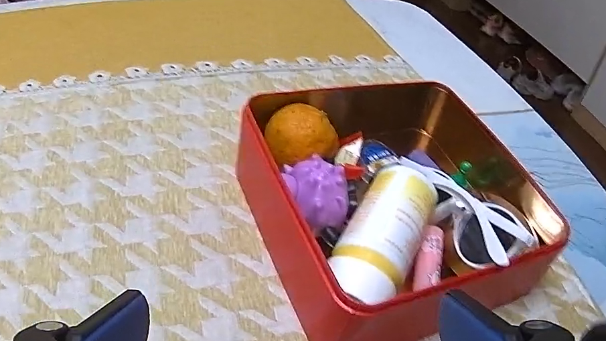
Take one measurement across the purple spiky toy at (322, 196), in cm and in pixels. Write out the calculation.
Actual span ≈ 4.7 cm
Edges: (308, 158), (334, 227)
Span in the image = √((334 − 308)² + (227 − 158)²) = 74 px
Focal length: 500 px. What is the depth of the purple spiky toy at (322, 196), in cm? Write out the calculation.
Distance = focal length × actual span / span in the image = 500 × 4.7 / 74 = 31.8 cm
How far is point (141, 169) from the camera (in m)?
0.373
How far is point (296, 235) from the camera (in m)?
0.283
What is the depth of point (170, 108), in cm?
43.3
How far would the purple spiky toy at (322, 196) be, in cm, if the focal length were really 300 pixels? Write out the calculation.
Distance = focal length × actual span / span in the image = 300 × 4.7 / 74 = 19.1 cm
